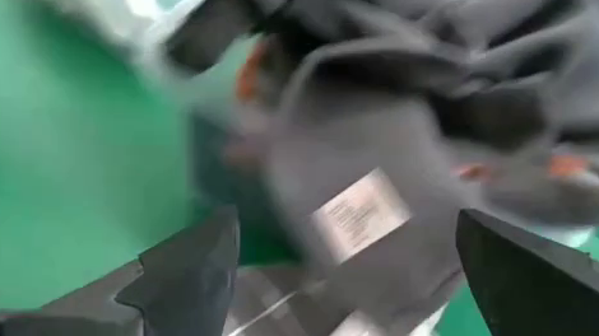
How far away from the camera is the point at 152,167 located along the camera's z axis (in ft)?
1.170

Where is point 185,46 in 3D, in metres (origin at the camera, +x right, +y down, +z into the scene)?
(-0.054, -0.058, 0.194)

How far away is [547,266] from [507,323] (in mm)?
19

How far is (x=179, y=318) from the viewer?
0.070 metres

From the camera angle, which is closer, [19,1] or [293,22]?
[293,22]

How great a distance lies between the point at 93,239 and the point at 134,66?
196 millimetres

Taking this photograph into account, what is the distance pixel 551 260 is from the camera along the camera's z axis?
0.073 m

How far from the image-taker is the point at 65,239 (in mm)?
305

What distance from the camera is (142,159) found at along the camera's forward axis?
0.360 m

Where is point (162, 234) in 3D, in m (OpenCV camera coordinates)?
(-0.105, 0.051, 0.322)

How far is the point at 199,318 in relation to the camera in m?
0.079

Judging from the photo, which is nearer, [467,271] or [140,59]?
[467,271]

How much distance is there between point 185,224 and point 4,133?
173 millimetres

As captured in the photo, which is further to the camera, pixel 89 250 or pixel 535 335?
pixel 89 250

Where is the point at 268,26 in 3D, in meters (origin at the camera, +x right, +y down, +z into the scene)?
(-0.016, -0.076, 0.217)

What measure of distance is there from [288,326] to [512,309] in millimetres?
214

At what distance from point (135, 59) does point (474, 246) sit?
16.18 inches

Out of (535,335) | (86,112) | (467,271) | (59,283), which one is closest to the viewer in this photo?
(535,335)

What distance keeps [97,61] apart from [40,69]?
0.051m

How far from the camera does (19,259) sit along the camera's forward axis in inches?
11.44

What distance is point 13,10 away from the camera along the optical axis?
43.8 cm

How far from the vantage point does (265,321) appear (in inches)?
10.78

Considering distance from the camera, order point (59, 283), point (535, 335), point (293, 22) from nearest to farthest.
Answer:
point (535, 335) < point (293, 22) < point (59, 283)
